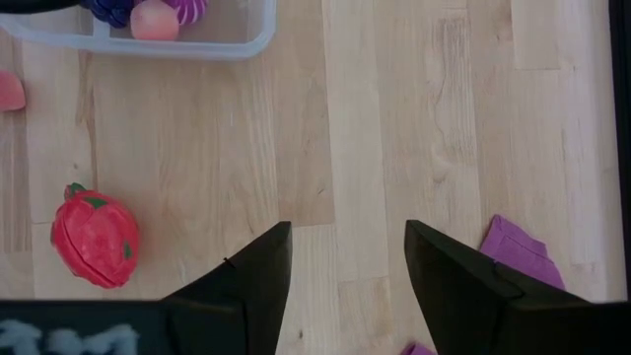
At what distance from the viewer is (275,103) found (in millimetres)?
270

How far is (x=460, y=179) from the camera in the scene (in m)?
0.29

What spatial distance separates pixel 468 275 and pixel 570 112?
0.34 metres

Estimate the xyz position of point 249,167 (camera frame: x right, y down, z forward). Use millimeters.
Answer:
(-55, -10, 266)

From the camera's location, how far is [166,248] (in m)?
0.25

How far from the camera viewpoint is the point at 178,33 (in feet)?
0.84

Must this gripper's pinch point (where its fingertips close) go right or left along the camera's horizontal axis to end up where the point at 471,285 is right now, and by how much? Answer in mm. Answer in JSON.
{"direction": "right", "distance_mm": 22}

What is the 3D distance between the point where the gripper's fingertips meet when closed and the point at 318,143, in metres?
0.17

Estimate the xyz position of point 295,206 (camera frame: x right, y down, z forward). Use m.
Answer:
(-0.018, 0.023, 0.271)

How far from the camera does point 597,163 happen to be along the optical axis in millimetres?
317

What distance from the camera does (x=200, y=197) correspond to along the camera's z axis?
0.26 m

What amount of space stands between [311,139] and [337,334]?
0.17 m

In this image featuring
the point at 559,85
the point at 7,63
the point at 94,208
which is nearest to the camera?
the point at 94,208

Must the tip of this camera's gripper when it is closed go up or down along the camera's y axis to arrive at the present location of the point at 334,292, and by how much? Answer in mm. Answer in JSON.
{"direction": "down", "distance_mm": 79}

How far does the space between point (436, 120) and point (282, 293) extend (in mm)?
251

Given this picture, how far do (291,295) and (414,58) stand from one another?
0.24m

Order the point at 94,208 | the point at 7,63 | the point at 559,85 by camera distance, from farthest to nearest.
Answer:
the point at 559,85
the point at 7,63
the point at 94,208

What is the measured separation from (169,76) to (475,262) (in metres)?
0.26

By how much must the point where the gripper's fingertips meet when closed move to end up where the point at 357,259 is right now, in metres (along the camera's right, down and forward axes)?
(0.025, 0.052, 0.169)

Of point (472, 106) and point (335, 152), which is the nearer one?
point (335, 152)

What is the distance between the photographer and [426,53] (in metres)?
0.29

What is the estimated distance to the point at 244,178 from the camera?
0.870 ft

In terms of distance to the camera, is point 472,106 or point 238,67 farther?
point 472,106

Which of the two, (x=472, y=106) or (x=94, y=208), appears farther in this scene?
(x=472, y=106)

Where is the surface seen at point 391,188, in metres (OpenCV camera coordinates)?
(0.067, 0.009, 0.285)

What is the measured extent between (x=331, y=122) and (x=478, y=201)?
15.7 centimetres

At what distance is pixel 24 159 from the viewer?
0.786 ft
